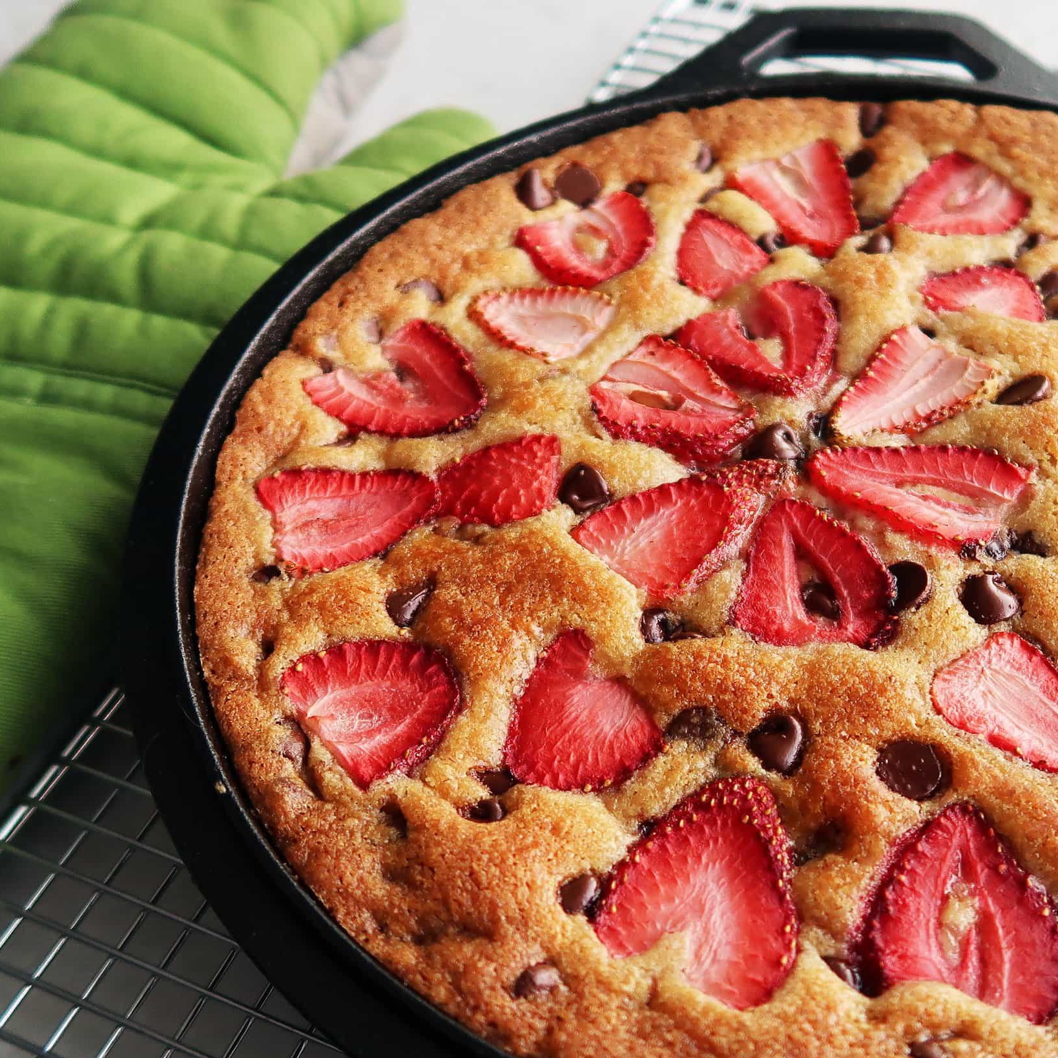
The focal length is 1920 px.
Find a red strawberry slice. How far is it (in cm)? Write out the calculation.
Position in the image: (711, 893)
Edge pixels: (703, 788), (724, 1004)
Apparent size = √((724 − 703)² + (1004 − 788)²) = 217 px
Physical size ≈ 3.4 cm
Depth = focal length × physical size / apparent size = 1920 × 3.4 / 217 = 30.1 cm
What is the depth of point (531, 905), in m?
0.300
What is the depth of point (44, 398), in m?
0.387
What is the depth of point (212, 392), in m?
0.355
